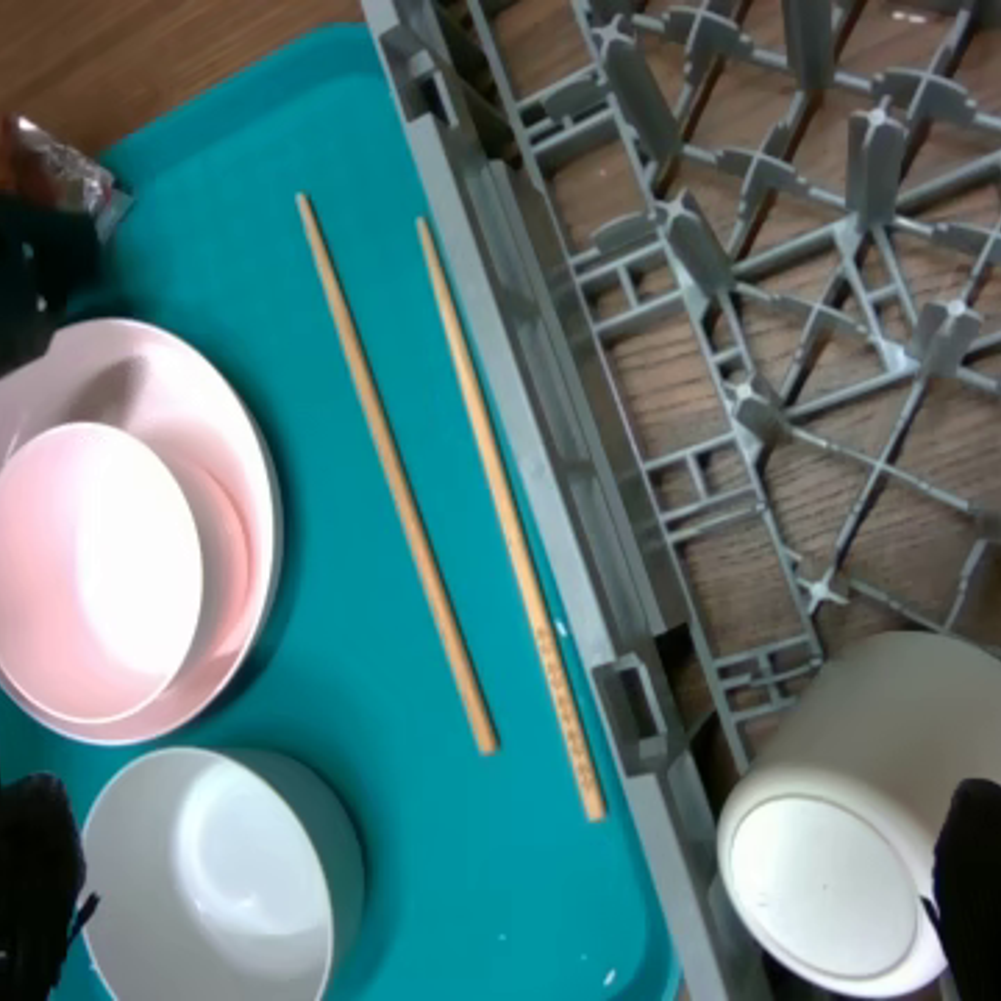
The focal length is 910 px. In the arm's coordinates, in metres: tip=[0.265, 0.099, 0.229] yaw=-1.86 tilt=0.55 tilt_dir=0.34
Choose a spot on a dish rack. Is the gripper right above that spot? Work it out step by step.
Dish rack: pixel (874, 251)
Spot straight below the gripper: (732, 602)
Offset right in the image ~ 0.045 m
Offset up in the image ~ 0.118 m
Image right, in the arm's axes = (cos(yaw), sin(yaw)) = (cos(-1.86), sin(-1.86)) = (-0.285, -0.958)
Image up, in the arm's axes = (-sin(yaw), cos(yaw)) = (0.958, -0.285)
Move = offset right * image right + offset up * image up = 0.045 * (-0.285, -0.958) + 0.118 * (0.958, -0.285) = (0.100, -0.077) m
New position = tip + move = (0.265, 0.099) + (0.100, -0.077) = (0.365, 0.022) m
Distance to move = sqrt(0.100**2 + (-0.077)**2) = 0.126 m
Lined up (within 0.02 m)? 0.126 >= 0.02, so no
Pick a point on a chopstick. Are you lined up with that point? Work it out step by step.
Chopstick: pixel (310, 223)
Spot straight below the gripper: (732, 602)
Offset right in the image ~ -0.174 m
Offset up in the image ~ 0.150 m
Image right, in the arm's axes = (cos(yaw), sin(yaw)) = (cos(-1.86), sin(-1.86)) = (-0.285, -0.958)
Image up, in the arm's axes = (-sin(yaw), cos(yaw)) = (0.958, -0.285)
Move = offset right * image right + offset up * image up = -0.174 * (-0.285, -0.958) + 0.150 * (0.958, -0.285) = (0.193, 0.124) m
New position = tip + move = (0.265, 0.099) + (0.193, 0.124) = (0.458, 0.223) m
Distance to move = sqrt(0.193**2 + 0.124**2) = 0.229 m
Lined up (within 0.02 m)? 0.229 >= 0.02, so no
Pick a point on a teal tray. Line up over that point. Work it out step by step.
Teal tray: pixel (515, 907)
Spot straight below the gripper: (732, 602)
Offset right in the image ~ -0.080 m
Offset up in the image ~ -0.121 m
Image right, in the arm's axes = (cos(yaw), sin(yaw)) = (cos(-1.86), sin(-1.86)) = (-0.285, -0.958)
Image up, in the arm's axes = (-sin(yaw), cos(yaw)) = (0.958, -0.285)
Move = offset right * image right + offset up * image up = -0.080 * (-0.285, -0.958) + (-0.121) * (0.958, -0.285) = (-0.093, 0.111) m
New position = tip + move = (0.265, 0.099) + (-0.093, 0.111) = (0.172, 0.210) m
Distance to move = sqrt((-0.093)**2 + 0.111**2) = 0.145 m
Lined up to begin with (within 0.02 m)? 0.145 >= 0.02, so no
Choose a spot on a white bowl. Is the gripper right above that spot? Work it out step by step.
White bowl: pixel (87, 551)
Spot straight below the gripper: (732, 602)
Offset right in the image ~ -0.283 m
Offset up in the image ~ 0.010 m
Image right, in the arm's axes = (cos(yaw), sin(yaw)) = (cos(-1.86), sin(-1.86)) = (-0.285, -0.958)
Image up, in the arm's axes = (-sin(yaw), cos(yaw)) = (0.958, -0.285)
Move = offset right * image right + offset up * image up = -0.283 * (-0.285, -0.958) + 0.010 * (0.958, -0.285) = (0.090, 0.268) m
New position = tip + move = (0.265, 0.099) + (0.090, 0.268) = (0.355, 0.367) m
Distance to move = sqrt(0.090**2 + 0.268**2) = 0.283 m
Lined up (within 0.02 m)? 0.283 >= 0.02, so no
